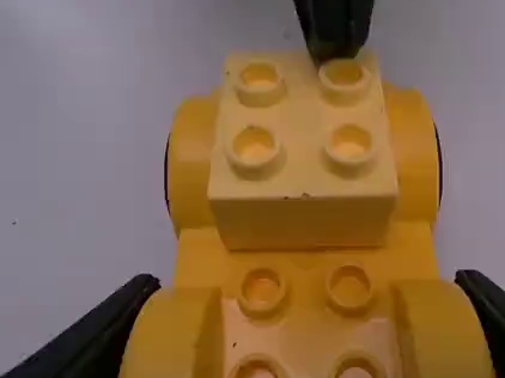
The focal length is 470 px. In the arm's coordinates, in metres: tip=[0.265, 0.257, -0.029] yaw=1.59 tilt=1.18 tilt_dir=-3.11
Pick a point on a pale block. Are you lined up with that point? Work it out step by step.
Pale block: at (303, 184)
Going straight down, the gripper lands at: (311, 300)
Gap right in the image: about -0.001 m
Gap up in the image: about 0.009 m
Image right, in the arm's axes = (cos(yaw), sin(yaw)) = (cos(1.59), sin(1.59)) = (-0.019, 1.000)
Image up, in the arm's axes = (-sin(yaw), cos(yaw)) = (-1.000, -0.019)
Move = gap right * image right + gap up * image up = -0.001 * (-0.019, 1.000) + 0.009 * (-1.000, -0.019) = (-0.009, -0.001) m
Target = tip + move = (0.265, 0.257) + (-0.009, -0.001) = (0.256, 0.256) m
Distance to move = sqrt((-0.009)^2 + (-0.001)^2) = 0.009 m
Lined up (within 0.02 m)? 0.009 < 0.02, so yes
